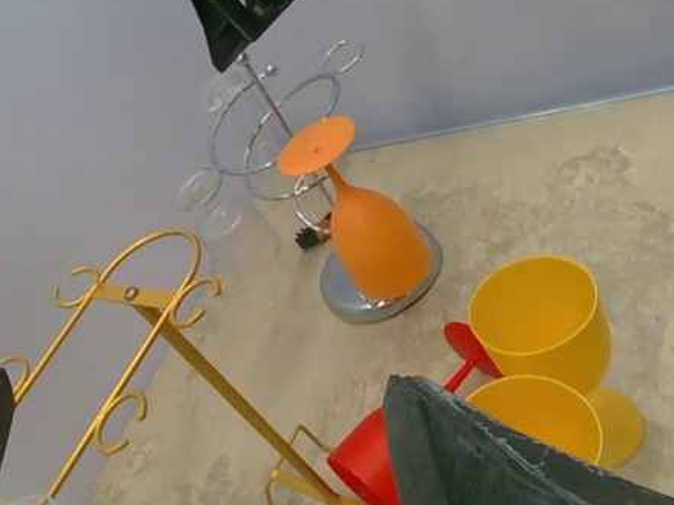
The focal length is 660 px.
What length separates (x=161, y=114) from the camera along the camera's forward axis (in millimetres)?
912

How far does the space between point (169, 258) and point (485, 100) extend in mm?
483

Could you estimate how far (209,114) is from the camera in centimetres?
99.2

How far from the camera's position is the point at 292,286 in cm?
85.8

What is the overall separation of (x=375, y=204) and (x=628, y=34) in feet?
1.29

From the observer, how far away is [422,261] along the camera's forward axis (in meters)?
0.70

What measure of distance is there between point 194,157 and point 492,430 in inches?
35.44

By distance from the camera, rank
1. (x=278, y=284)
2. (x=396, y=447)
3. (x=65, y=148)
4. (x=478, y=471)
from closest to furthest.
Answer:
(x=478, y=471), (x=396, y=447), (x=65, y=148), (x=278, y=284)

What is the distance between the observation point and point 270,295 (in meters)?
0.87

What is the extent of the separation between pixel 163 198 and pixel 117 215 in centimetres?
8.7

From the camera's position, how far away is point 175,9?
3.114 feet

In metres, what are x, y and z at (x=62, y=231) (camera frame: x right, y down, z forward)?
(-0.335, -0.027, 0.765)

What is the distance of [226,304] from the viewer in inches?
35.40

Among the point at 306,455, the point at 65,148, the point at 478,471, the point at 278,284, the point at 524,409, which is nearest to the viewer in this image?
the point at 478,471

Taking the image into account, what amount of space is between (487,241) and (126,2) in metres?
0.57

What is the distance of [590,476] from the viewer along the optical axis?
3.63 inches

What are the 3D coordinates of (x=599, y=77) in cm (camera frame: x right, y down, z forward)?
(31.2, -21.1, 86.7)

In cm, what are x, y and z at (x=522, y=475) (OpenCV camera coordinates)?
(2.4, 2.9, 9.0)

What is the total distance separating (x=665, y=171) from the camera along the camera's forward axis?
2.360 feet

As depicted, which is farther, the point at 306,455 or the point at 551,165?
the point at 551,165

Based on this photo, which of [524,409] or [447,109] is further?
[447,109]

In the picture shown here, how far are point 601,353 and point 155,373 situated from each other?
586mm

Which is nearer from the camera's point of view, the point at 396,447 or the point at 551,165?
the point at 396,447
